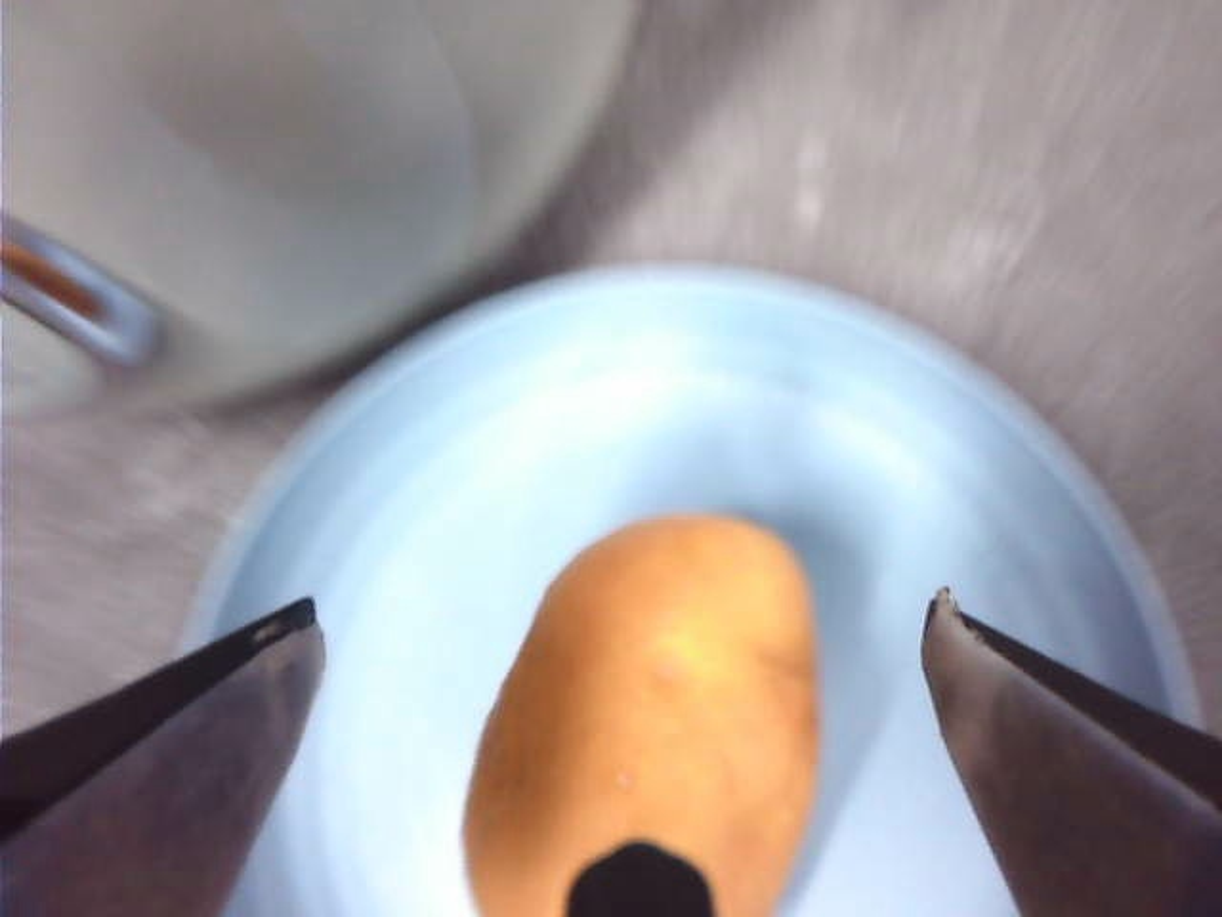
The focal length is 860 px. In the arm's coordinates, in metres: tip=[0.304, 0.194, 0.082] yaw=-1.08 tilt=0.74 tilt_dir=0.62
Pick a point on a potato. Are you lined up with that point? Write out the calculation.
Potato: pixel (659, 717)
Going straight down, the gripper lands at: (632, 633)
Error right in the image ~ 0.005 m
Error up in the image ~ -0.014 m
Image right, in the arm's axes = (cos(yaw), sin(yaw)) = (cos(-1.08), sin(-1.08)) = (0.471, -0.882)
Image up, in the arm's axes = (-sin(yaw), cos(yaw)) = (0.882, 0.471)
Move = error right * image right + error up * image up = 0.005 * (0.471, -0.882) + (-0.014) * (0.882, 0.471) = (-0.010, -0.011) m
New position = tip + move = (0.304, 0.194) + (-0.010, -0.011) = (0.294, 0.183) m
Length of the move = sqrt((-0.010)**2 + (-0.011)**2) = 0.015 m
Lined up (within 0.02 m)? 0.015 < 0.02, so yes
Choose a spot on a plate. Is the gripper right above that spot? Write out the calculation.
Plate: pixel (384, 554)
Going straight down, the gripper lands at: (632, 633)
Error right in the image ~ -0.065 m
Error up in the image ~ 0.028 m
Image right, in the arm's axes = (cos(yaw), sin(yaw)) = (cos(-1.08), sin(-1.08)) = (0.471, -0.882)
Image up, in the arm's axes = (-sin(yaw), cos(yaw)) = (0.882, 0.471)
Move = error right * image right + error up * image up = -0.065 * (0.471, -0.882) + 0.028 * (0.882, 0.471) = (-0.006, 0.071) m
New position = tip + move = (0.304, 0.194) + (-0.006, 0.071) = (0.298, 0.265) m
Length of the move = sqrt((-0.006)**2 + 0.071**2) = 0.071 m
Lined up (within 0.02 m)? 0.071 >= 0.02, so no
